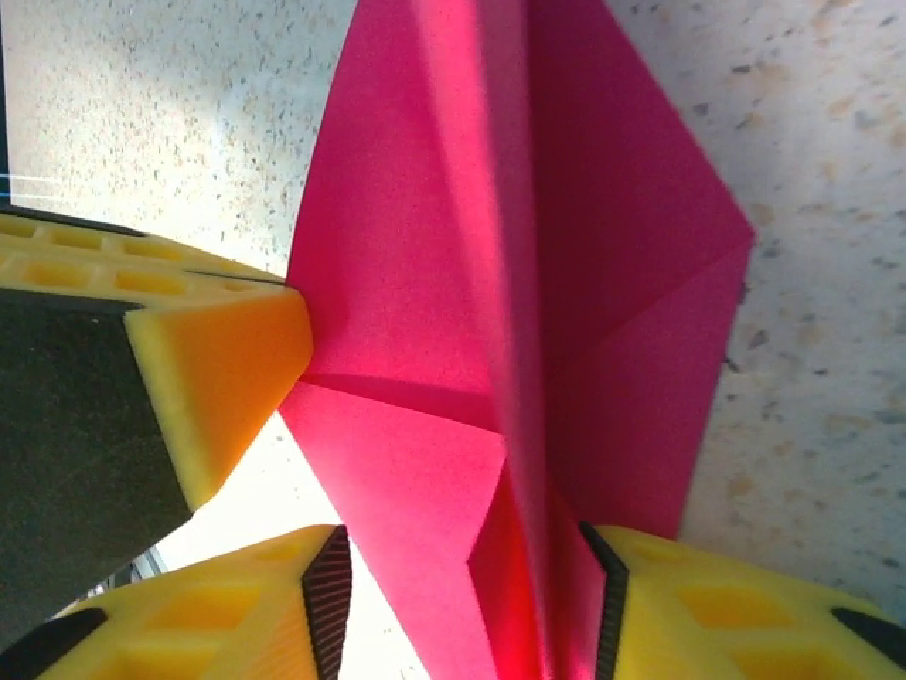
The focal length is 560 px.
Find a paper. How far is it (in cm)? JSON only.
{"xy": [517, 265], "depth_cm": 9.3}
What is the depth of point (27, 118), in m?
0.431
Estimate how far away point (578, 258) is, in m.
0.095
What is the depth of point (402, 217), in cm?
10.9
